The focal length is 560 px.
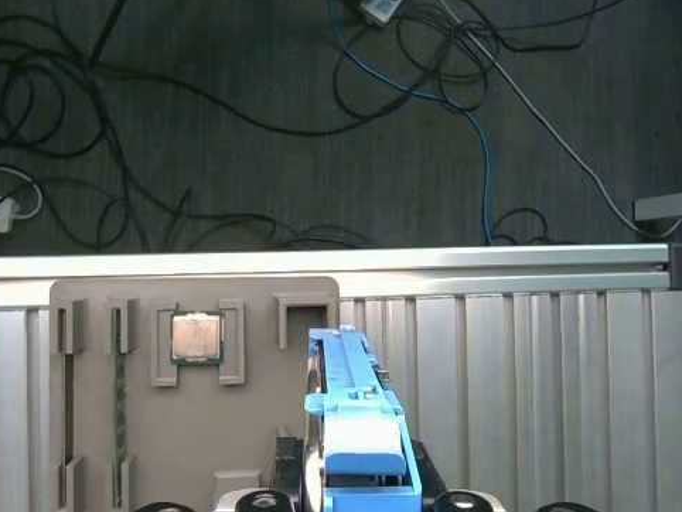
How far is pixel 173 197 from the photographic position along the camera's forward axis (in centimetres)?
120.9

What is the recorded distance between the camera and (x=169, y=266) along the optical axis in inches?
15.97

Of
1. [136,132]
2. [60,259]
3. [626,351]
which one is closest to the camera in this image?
[60,259]

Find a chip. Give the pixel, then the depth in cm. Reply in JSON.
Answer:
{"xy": [197, 335], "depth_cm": 39.2}

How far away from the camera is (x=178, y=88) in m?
1.217

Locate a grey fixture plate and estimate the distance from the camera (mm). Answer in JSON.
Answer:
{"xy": [195, 468], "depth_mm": 399}

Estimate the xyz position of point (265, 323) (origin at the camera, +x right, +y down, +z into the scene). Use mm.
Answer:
(-55, 49, 406)

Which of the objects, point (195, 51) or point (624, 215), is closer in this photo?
point (195, 51)

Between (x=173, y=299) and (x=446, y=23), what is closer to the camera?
(x=173, y=299)

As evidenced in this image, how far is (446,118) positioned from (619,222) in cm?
49.0

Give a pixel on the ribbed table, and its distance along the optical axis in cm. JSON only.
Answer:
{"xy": [548, 384], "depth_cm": 45.0}

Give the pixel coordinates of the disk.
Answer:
(348, 375)

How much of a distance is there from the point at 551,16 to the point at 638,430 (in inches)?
46.08

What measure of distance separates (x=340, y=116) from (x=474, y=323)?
2.998 feet

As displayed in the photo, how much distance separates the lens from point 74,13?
3.903 feet

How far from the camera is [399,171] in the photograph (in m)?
1.288

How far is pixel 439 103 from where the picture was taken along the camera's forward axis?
130.6cm

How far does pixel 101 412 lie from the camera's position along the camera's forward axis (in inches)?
15.30

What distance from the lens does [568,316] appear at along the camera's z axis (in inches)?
17.83

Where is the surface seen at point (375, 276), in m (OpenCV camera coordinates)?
(0.026, 0.016, 0.434)

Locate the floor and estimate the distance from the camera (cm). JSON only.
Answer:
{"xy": [295, 72], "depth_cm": 125.7}

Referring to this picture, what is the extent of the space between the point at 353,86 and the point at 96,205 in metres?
0.626
